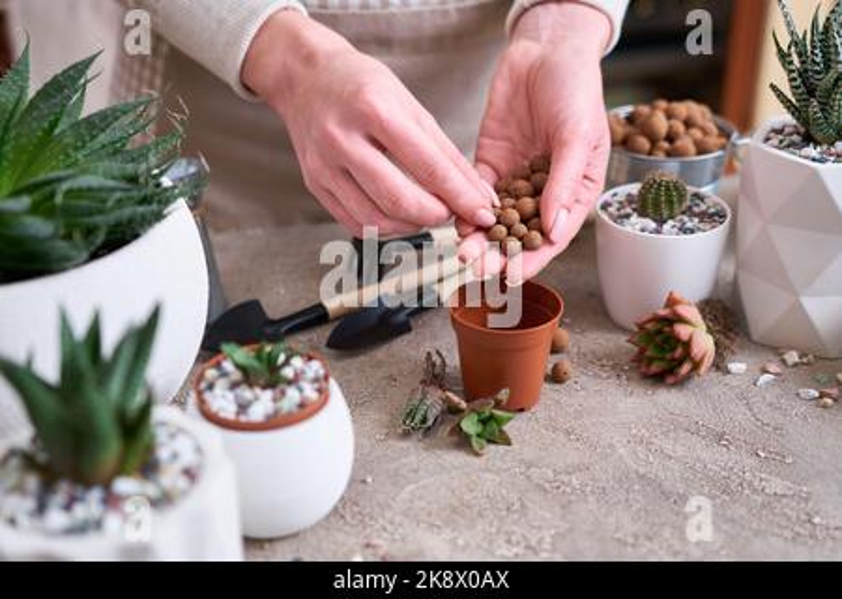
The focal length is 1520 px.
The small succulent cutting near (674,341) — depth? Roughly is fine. 35 inches.
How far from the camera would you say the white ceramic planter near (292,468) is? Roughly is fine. 29 inches.
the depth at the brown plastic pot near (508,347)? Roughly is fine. 33 inches.
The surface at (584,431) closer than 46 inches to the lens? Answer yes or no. Yes.
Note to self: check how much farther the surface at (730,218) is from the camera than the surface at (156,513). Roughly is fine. 12 inches.
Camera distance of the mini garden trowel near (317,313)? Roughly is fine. 37 inches.
